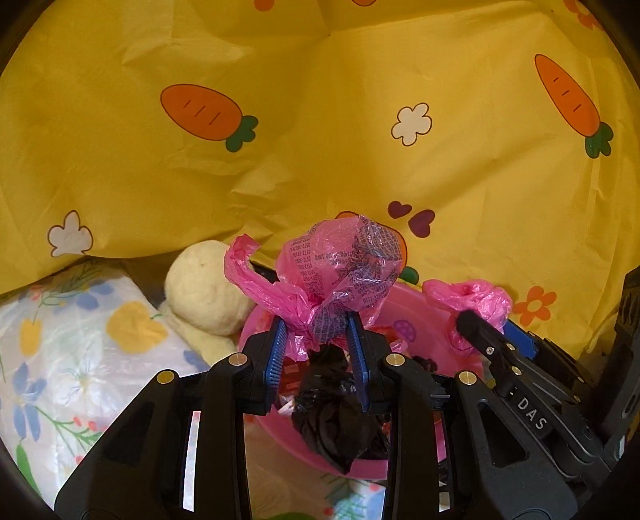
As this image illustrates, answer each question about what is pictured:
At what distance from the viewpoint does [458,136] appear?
0.257m

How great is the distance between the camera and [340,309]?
0.366 feet

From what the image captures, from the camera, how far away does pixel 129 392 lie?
15.7cm

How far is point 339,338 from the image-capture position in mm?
122

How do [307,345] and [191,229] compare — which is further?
[191,229]

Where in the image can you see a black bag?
(332, 412)

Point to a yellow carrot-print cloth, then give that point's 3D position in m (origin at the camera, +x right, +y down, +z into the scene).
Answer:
(320,120), at (0.007, -0.225, 0.364)

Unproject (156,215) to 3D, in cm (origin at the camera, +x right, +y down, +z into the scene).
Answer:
(-23.1, -5.7, 29.4)

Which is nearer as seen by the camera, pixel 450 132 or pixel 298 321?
pixel 298 321

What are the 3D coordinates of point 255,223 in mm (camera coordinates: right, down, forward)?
(-122, -62, 473)

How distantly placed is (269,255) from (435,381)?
461 millimetres

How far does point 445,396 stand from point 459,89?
0.353 metres

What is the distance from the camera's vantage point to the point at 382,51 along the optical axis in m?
0.265

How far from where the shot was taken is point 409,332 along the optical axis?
295 millimetres

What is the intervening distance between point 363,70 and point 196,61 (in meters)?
0.248

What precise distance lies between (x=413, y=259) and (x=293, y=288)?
0.327 m

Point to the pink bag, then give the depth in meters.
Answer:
(344, 264), 0.104 meters

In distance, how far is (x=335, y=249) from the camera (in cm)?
10.7

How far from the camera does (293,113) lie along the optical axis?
0.364 m

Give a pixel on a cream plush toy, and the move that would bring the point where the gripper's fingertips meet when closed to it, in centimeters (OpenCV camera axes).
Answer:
(204, 292), offset (-14.2, 1.2, 15.4)

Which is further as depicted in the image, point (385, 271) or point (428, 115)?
point (428, 115)

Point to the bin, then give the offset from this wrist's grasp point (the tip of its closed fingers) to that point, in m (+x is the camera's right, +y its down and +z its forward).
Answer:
(280, 436), offset (-0.024, 0.085, -0.003)

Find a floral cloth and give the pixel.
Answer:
(80, 348)
